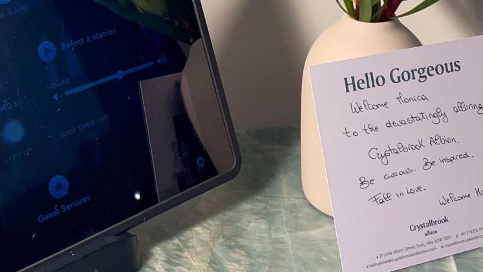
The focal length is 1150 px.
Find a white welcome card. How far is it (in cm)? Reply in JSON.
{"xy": [414, 155], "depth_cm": 77.1}
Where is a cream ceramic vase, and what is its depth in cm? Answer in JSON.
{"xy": [324, 52], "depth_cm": 80.6}
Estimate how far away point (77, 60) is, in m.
0.750
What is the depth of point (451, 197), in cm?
77.8
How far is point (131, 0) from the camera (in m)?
0.776
